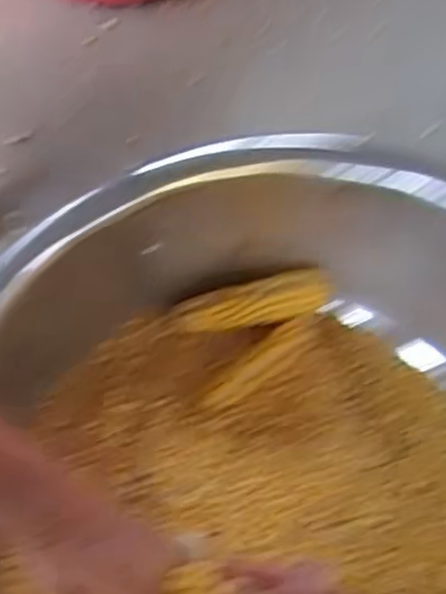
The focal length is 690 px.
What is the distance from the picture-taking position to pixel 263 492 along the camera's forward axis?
737 mm

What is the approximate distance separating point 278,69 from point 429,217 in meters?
0.37

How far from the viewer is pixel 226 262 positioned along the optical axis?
822 millimetres

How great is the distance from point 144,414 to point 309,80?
0.52 meters

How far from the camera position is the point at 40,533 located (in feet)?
1.11

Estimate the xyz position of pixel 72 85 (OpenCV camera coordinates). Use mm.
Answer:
(-207, -281, 970)

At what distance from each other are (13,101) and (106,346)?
0.38 m

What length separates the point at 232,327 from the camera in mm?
804

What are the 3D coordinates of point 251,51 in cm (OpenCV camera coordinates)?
(3.5, -33.2, 101.7)

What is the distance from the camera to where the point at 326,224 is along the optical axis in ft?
2.58

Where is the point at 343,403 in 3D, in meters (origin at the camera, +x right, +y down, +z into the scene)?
(0.138, 0.127, 0.810)

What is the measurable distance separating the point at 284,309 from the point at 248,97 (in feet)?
1.11

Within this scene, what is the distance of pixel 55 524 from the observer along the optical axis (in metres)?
0.33

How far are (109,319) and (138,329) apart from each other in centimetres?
5.6

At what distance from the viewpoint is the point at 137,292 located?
83.1 cm

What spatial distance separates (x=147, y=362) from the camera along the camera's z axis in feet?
2.57

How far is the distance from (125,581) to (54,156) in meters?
0.70

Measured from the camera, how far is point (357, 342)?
0.84 meters
